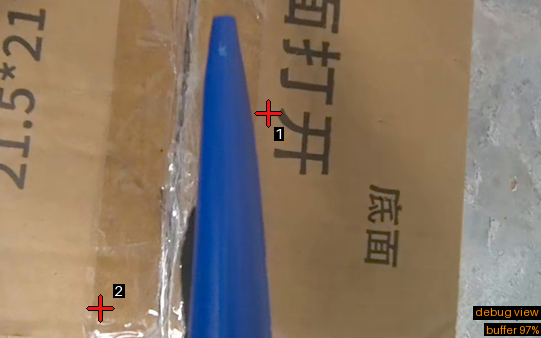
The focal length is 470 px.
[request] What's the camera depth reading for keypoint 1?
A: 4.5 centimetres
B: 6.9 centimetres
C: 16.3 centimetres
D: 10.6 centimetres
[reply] C
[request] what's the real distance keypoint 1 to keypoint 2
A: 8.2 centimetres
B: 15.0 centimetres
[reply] A
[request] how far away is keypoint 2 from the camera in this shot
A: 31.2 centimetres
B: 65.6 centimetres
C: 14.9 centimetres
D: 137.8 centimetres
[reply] C
